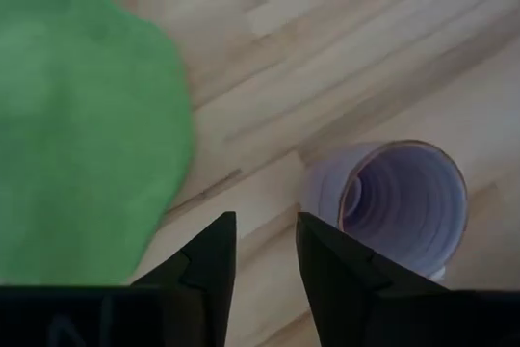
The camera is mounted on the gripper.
How much more must the gripper move forward for its fingers to be level with the cloth at (49, 145)? Report lengths in inches.
5.0 inches
For the cloth at (49, 145), what's the left/right correction for the gripper? Report lengths in inches.
6.1 inches left
